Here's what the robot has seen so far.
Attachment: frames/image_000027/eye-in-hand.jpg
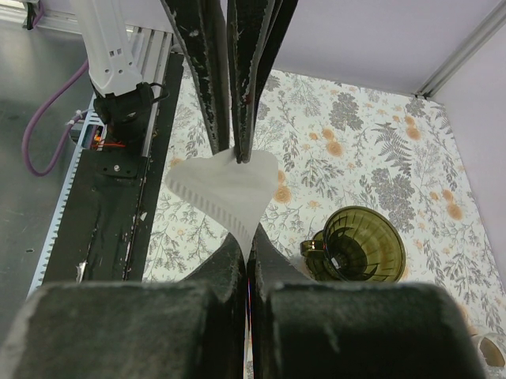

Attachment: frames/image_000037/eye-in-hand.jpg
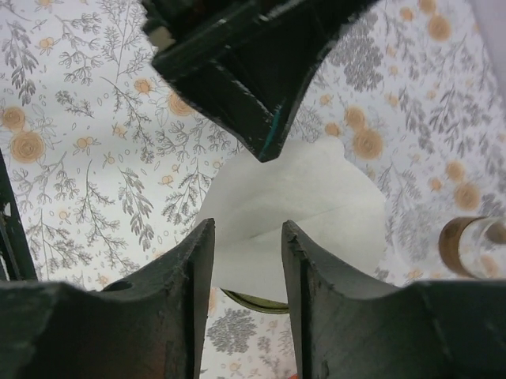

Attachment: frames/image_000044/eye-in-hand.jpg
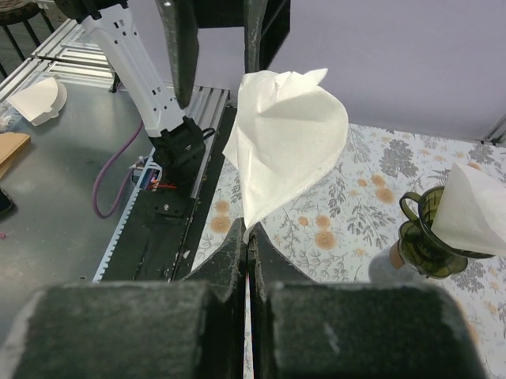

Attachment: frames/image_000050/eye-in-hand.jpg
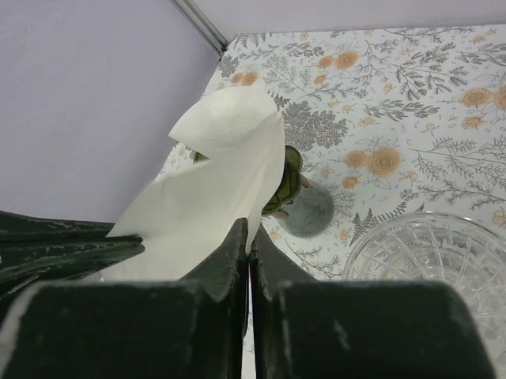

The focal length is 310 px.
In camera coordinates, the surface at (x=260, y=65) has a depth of 674 millimetres.
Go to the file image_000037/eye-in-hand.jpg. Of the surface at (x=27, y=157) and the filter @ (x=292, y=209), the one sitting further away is the surface at (x=27, y=157).
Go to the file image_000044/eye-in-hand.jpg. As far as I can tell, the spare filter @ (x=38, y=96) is 744 millimetres from the camera.
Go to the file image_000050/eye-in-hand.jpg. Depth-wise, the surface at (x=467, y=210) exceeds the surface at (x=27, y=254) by 262 millimetres.
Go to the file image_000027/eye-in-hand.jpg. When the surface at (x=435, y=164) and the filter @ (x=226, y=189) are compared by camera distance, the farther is the surface at (x=435, y=164).
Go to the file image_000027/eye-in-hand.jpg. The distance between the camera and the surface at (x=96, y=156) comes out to 564 millimetres.
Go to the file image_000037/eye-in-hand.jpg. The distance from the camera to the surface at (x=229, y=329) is 401 millimetres.
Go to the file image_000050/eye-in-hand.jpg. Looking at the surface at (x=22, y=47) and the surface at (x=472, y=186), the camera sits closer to the surface at (x=472, y=186).
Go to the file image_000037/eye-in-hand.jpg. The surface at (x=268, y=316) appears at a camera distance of 408 millimetres.
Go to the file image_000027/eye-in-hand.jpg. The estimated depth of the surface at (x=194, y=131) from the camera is 641 millimetres.
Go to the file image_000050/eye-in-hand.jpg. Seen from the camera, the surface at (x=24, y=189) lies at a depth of 598 millimetres.
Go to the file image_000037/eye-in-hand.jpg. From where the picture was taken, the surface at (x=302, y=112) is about 434 millimetres away.
